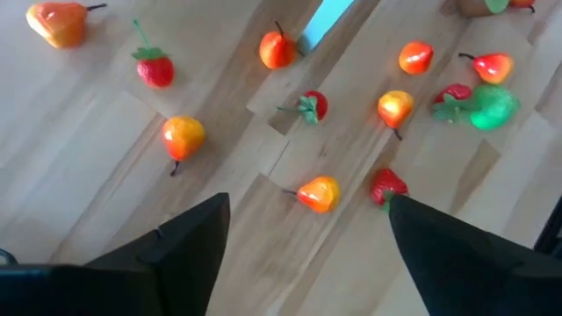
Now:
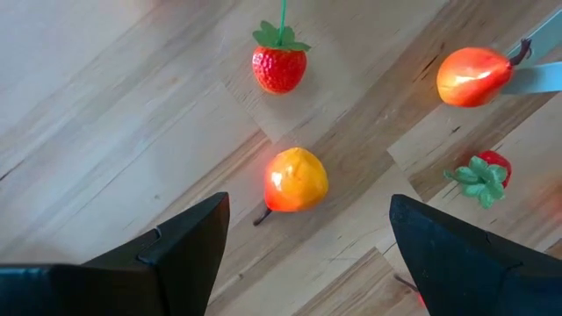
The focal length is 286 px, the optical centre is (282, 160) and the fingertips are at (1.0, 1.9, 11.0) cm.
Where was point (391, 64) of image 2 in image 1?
[232, 53]
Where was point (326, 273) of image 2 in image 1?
[232, 198]
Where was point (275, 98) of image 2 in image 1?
[161, 91]
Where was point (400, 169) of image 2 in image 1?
[260, 117]
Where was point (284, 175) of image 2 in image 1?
[173, 132]
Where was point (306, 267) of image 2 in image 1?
[216, 197]
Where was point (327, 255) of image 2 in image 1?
[229, 186]
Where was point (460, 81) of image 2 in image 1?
[267, 52]
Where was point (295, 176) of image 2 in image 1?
[179, 129]
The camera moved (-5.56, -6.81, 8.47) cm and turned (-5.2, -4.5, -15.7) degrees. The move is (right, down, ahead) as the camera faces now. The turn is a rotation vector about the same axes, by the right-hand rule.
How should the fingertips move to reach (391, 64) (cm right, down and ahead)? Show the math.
Same point in image 1: (232, 53)
Lens distortion: small
Without the rotation = (232, 53) rotated by (5.2, 4.5, 15.7) degrees = (288, 16)
Disparity in x = 288 - 391 = -103 px
Pixels from centre = 288 - 282 = 6 px
Depth = (focal length * move right - pixels from centre * move ahead) / disparity = (286 * (-5.56) - 6 * 8.47) / (-103) = (-1590.16 - 50.82) / (-103) = -1640.98 / (-103) = 15.9 cm
Right of the camera = (x - centre x) * depth / focal length = (391 - 282) * 15.9 / 286 = 6.1 cm
Down from the camera = (y - centre y) * depth / focal length = (64 - 160) * 15.9 / 286 = -5.3 cm
From the fingertips = (right, down, depth) - fingertips = (6.1, -5.3, 15.9) - (1.0, 1.9, 11.0) = (5.1, -7.2, 4.9) cm
Would closing now pinch that exact spot? no
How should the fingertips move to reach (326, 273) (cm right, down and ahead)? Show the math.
Same point in image 1: (232, 198)
Lens distortion: small
Without the rotation = (232, 198) rotated by (5.2, 4.5, 15.7) degrees = (250, 160)
Disparity in y = 160 - 273 = -113 px
Pixels from centre = 160 - 160 = 0 px
Depth = (focal length * move down - pixels from centre * move ahead) / disparity = (286 * (-6.81) - 0 * 8.47) / (-113) = (-1947.66 - 0) / (-113) = -1947.66 / (-113) = 17.2 cm
Right of the camera = (x - centre x) * depth / focal length = (326 - 282) * 17.2 / 286 = 2.6 cm
Down from the camera = (y - centre y) * depth / focal length = (273 - 160) * 17.2 / 286 = 6.8 cm
From the fingertips = (right, down, depth) - fingertips = (2.6, 6.8, 17.2) - (1.0, 1.9, 11.0) = (1.6, 4.9, 6.2) cm
Would closing now pinch that exact spot? no
